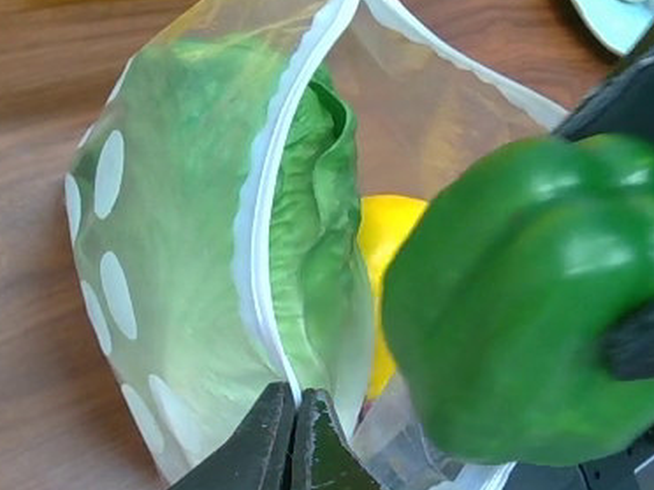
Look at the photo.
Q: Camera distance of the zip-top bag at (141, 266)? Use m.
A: I'd say 0.203m.
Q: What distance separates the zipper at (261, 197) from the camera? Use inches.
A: 5.8in or so.
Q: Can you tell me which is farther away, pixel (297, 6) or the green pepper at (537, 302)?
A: Pixel (297, 6), it's more distant.
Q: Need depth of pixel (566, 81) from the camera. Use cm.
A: I'd say 58.0cm.
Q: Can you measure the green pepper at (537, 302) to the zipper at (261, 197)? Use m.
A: I'd say 0.063m.
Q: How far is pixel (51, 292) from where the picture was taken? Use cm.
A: Maybe 36.0cm.
